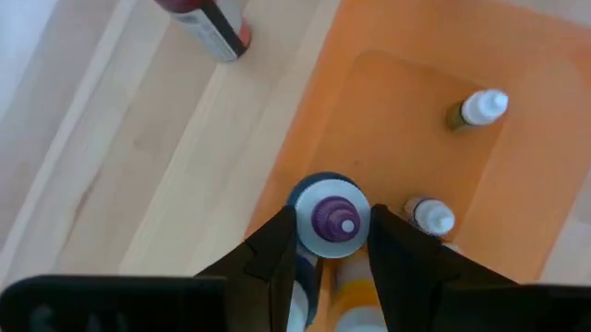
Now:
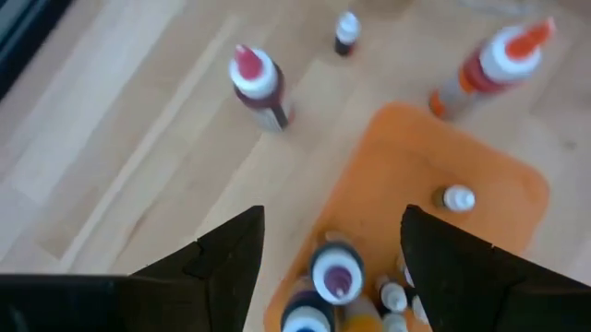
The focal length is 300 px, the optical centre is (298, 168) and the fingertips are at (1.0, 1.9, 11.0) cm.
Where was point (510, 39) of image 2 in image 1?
out of view
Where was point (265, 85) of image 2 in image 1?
out of view
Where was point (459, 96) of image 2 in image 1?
out of view
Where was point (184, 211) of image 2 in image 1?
[135, 175]
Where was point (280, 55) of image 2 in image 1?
out of view
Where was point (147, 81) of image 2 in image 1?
[68, 19]
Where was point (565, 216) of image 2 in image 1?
out of view
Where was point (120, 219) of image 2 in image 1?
[63, 195]
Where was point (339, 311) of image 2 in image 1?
[330, 275]
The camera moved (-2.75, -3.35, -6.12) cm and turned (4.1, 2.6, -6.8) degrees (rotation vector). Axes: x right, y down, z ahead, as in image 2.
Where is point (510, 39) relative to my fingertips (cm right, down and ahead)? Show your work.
Same point in image 1: out of view, so can't triangulate
Depth ≈ 17.5 cm
Right of the camera ≈ 12.6 cm
Down from the camera ≈ -7.7 cm
From the fingertips = (right, down, depth) - fingertips = (12.6, -7.7, 17.5) - (1.0, 1.9, 11.0) = (11.6, -9.6, 6.5) cm
Between the fingers? no
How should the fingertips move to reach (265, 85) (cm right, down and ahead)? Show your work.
Same point in image 1: out of view, so can't triangulate
Depth ≈ 18.5 cm
Right of the camera = (x - centre x) · depth / focal length = (265 - 298) · 18.5 / 300 = -2.0 cm
Down from the camera = (y - centre y) · depth / focal length = (85 - 168) · 18.5 / 300 = -5.1 cm
From the fingertips = (right, down, depth) - fingertips = (-2.0, -5.1, 18.5) - (1.0, 1.9, 11.0) = (-3.0, -7.0, 7.5) cm
Between the fingers? no
